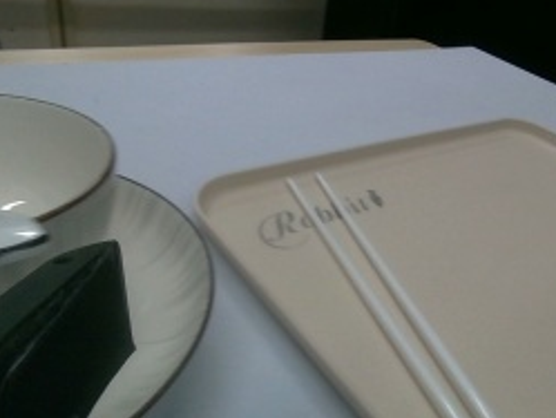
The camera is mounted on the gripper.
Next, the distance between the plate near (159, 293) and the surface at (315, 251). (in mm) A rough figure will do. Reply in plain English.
approx 93mm
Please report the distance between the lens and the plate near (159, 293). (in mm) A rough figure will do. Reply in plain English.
Roughly 216mm.
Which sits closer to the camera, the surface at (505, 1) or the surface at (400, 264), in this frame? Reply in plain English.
The surface at (400, 264) is closest.
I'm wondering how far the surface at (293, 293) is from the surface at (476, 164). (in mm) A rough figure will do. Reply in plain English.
roughly 236mm
